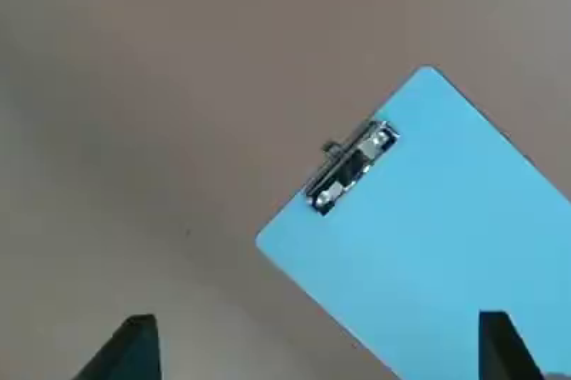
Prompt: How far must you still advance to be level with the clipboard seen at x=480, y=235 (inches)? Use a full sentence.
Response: The fingertips would draw even with the clipboard seen at x=480, y=235 after a forward move of 12.9 inches.

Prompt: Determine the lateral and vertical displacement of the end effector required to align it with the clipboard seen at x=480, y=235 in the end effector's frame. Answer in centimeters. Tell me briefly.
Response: Shift 12.0 centimeters to the right and 8.4 centimeters down.

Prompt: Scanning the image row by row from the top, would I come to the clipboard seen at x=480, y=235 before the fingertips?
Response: Yes.

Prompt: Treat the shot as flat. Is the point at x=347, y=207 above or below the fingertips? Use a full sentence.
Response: The point at x=347, y=207 appears above the fingertips in the shot.

